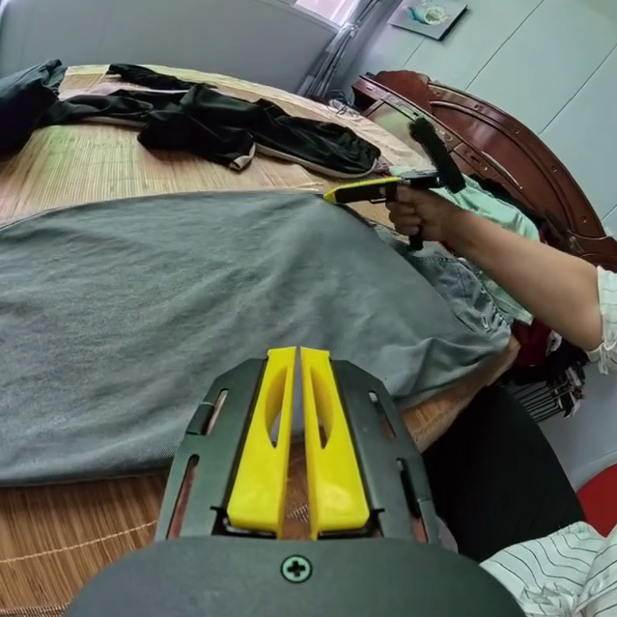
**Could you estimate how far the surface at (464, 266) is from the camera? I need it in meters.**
0.584 m

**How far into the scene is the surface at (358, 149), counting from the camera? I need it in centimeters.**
87.3 cm

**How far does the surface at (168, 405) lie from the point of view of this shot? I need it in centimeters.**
17.6 cm

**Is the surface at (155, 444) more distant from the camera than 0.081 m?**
yep

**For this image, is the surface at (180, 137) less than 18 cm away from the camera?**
nope

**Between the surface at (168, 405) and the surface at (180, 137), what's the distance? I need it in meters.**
0.480 m

